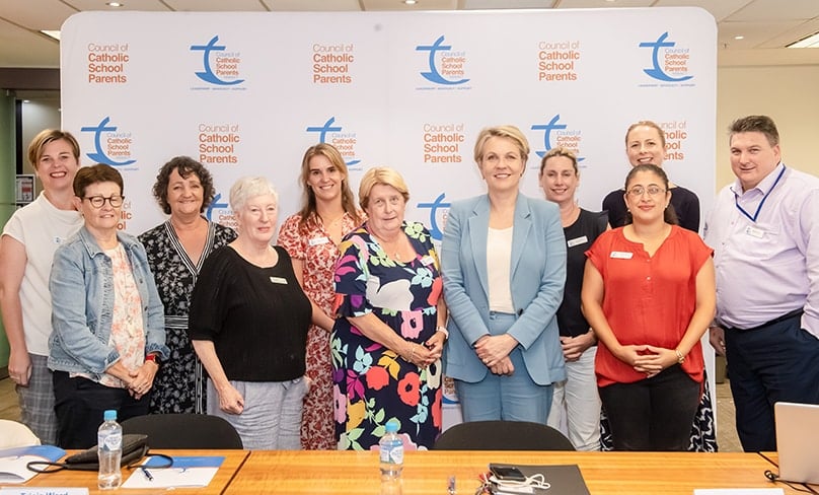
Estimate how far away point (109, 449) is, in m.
1.975
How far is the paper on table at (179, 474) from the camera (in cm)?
200.6
